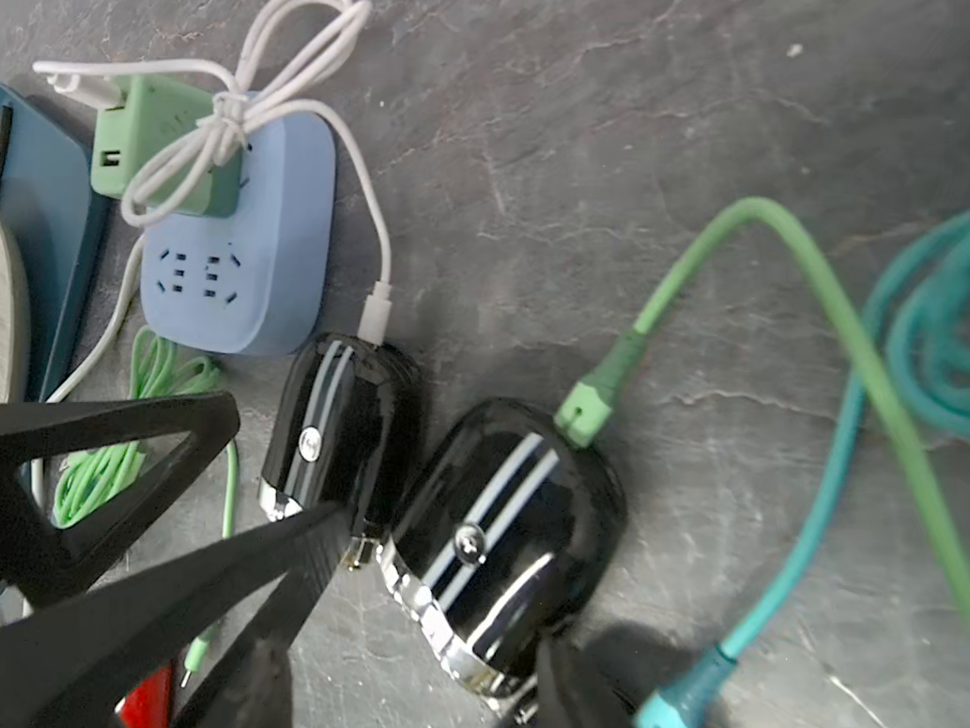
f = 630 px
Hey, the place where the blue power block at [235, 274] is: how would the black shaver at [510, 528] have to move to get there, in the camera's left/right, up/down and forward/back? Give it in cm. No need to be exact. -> Left: 9 centimeters, up: 7 centimeters, forward: 8 centimeters.
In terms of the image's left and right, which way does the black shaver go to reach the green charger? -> Left.
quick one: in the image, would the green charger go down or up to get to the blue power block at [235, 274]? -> Down.
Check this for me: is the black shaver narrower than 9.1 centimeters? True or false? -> True.
